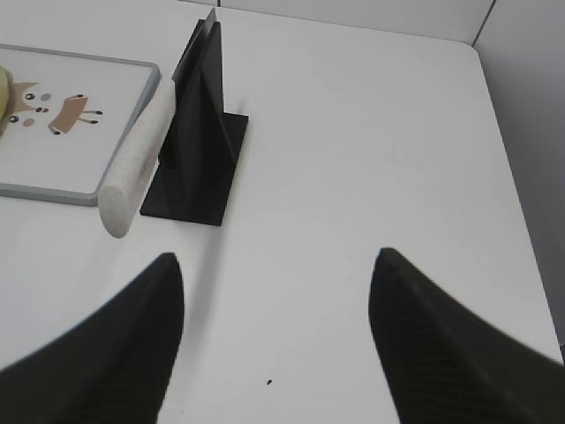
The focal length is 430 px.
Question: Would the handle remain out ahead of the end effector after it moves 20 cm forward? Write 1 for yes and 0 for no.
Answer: 0

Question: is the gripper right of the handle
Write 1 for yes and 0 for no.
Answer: 1

